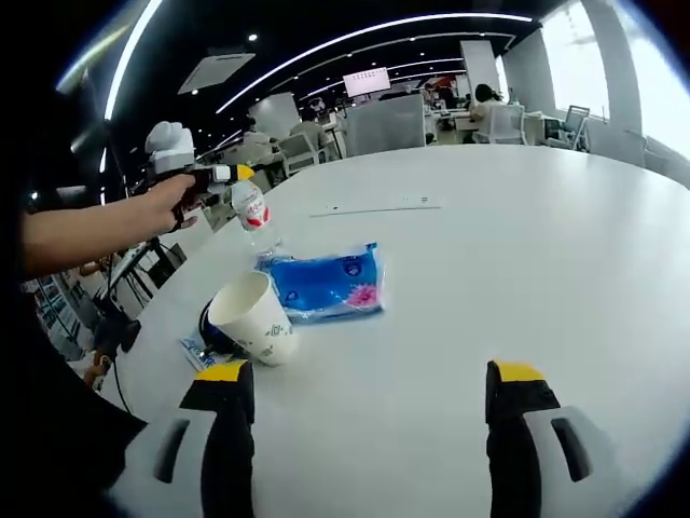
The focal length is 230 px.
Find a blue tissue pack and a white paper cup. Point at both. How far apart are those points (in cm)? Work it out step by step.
Blue tissue pack: pixel (331, 286), depth ≈ 27.6 cm
White paper cup: pixel (264, 328), depth ≈ 19.1 cm
Difference across the image ≈ 6.2 cm
Depth difference = 27.6 − 19.1 = 8.5 cm
Distance = √(difference across the image² + depth difference²) = √(6.2² + 8.5²) = 10.5 cm
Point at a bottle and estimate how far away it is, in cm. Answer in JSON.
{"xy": [252, 210], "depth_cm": 37.3}
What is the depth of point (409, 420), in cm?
14.9
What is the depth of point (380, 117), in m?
0.942
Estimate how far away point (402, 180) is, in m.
0.563
